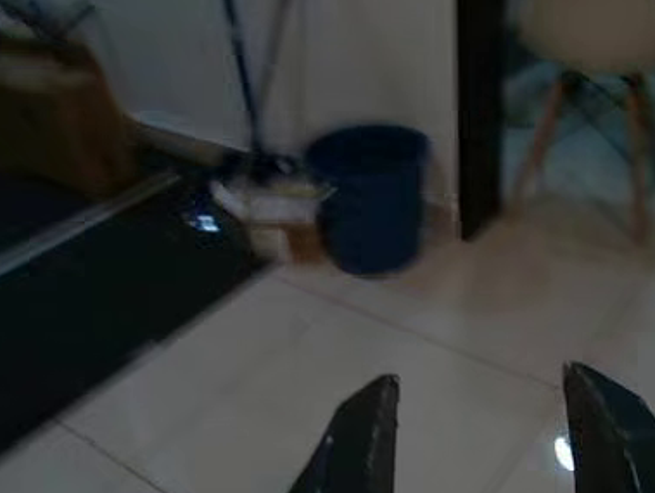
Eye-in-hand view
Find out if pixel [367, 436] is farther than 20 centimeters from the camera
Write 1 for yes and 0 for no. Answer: 0
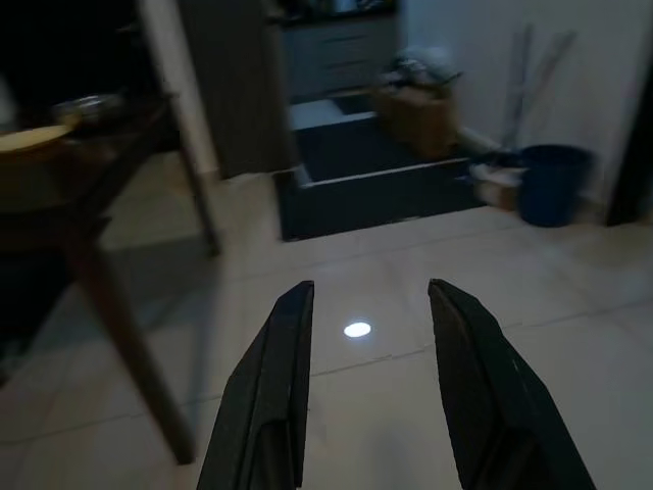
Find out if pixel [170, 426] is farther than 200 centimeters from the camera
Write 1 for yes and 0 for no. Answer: 0
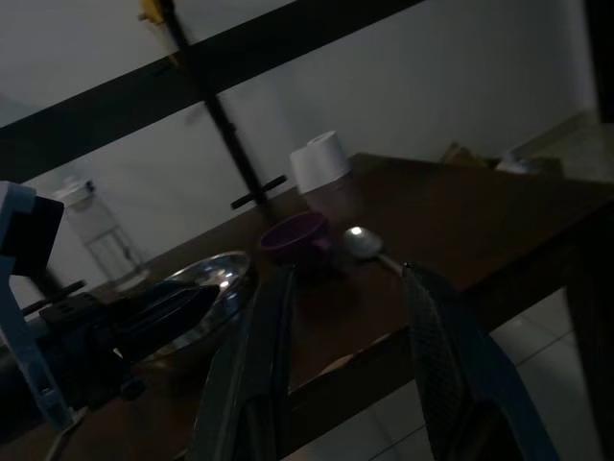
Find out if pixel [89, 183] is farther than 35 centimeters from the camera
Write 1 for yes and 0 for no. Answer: 1
